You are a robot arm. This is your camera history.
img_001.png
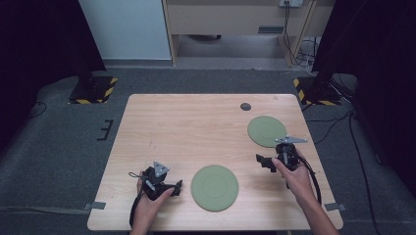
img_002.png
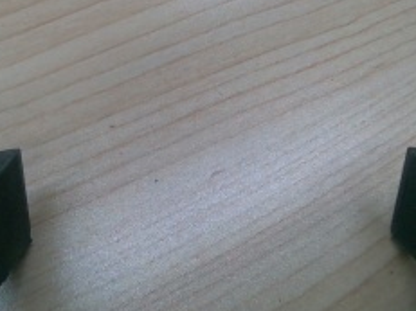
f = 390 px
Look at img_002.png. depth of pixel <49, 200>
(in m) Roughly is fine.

0.10

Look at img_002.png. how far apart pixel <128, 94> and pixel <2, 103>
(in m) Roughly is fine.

0.04

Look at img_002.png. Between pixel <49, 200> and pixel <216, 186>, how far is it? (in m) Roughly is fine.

0.04

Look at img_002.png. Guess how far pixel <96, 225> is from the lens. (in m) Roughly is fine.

0.10

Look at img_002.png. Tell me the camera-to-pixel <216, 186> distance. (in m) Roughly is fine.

0.11

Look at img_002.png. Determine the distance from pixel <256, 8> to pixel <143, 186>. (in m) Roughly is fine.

0.07

